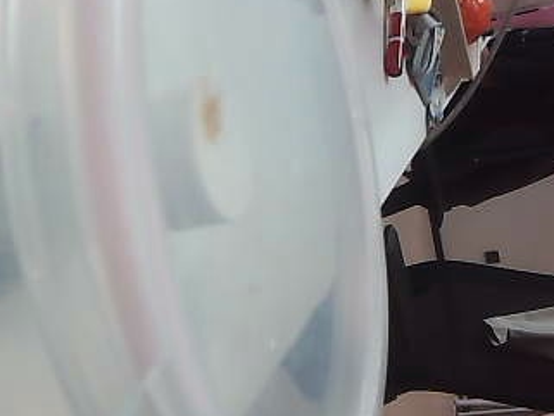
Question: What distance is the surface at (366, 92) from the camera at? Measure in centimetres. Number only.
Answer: 63.9

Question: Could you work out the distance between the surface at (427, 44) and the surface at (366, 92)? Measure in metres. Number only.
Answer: 0.231

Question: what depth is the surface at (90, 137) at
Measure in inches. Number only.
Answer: 4.1

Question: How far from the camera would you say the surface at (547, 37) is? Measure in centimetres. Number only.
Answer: 284.6

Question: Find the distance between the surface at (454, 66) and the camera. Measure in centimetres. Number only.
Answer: 95.2

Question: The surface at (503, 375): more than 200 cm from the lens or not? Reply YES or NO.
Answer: NO

